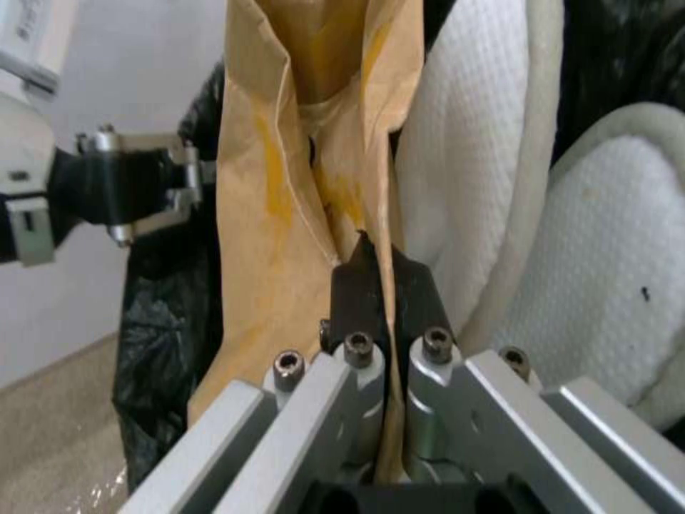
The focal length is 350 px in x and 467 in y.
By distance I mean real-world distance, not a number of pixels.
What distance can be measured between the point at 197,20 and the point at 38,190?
0.35 m

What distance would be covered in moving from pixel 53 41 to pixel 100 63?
13.47 inches

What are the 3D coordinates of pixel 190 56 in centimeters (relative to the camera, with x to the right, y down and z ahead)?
(-19.9, -19.7, 44.8)

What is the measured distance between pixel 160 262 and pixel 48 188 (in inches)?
2.28

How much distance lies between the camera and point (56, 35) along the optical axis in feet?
0.50

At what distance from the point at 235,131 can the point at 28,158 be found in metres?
0.09

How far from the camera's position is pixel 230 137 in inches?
7.16

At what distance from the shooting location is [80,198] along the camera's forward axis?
14.4 cm

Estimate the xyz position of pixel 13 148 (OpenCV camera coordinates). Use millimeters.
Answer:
(-132, -33, 138)

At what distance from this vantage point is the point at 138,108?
46.7cm

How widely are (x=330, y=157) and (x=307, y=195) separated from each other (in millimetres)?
25

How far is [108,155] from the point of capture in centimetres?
14.3

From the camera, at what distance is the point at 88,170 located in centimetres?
14.3

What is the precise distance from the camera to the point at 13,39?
5.55 inches

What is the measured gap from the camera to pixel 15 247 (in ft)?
0.47

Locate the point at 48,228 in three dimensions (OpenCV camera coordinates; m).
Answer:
(-0.127, -0.010, 0.148)

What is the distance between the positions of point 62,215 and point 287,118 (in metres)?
0.10

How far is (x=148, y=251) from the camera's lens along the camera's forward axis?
189 millimetres
